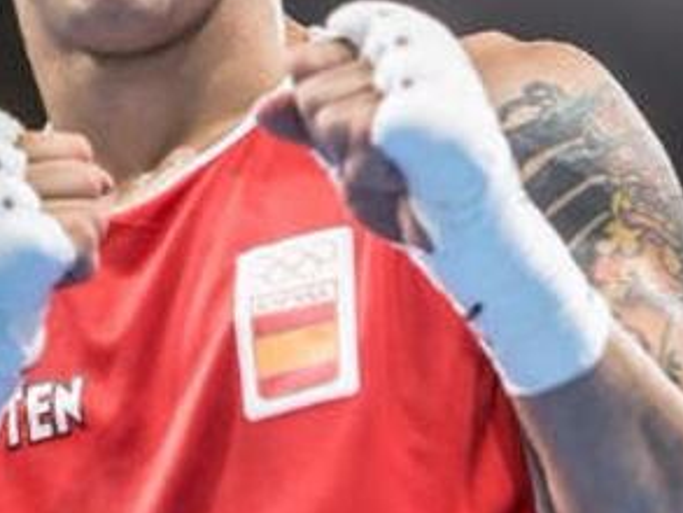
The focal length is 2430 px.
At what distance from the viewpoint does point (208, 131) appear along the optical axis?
1.81m

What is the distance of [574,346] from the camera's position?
140 centimetres

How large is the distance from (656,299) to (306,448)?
0.25 metres

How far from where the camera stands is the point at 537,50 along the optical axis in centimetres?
170

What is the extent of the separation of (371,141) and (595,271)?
0.32 meters

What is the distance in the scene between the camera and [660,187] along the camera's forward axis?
1.66 metres

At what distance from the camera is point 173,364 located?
5.34 feet

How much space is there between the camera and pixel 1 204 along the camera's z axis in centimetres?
141

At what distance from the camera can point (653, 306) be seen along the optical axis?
63.2 inches

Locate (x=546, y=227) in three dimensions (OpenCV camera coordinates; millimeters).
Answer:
(119, -17, 1428)

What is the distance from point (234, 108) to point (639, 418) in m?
0.51

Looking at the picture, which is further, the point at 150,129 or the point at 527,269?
the point at 150,129

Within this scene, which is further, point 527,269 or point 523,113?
point 523,113

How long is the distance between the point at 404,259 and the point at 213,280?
13 cm

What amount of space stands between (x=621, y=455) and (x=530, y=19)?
4.55 m

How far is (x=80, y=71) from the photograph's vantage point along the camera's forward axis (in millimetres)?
1838

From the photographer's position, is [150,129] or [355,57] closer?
[355,57]

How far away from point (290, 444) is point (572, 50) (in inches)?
14.2

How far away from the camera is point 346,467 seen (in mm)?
1530

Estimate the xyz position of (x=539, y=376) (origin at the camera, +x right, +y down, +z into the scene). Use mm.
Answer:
(113, 68, 1408)

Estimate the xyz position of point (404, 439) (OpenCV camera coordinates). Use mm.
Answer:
(39, 115, 1547)
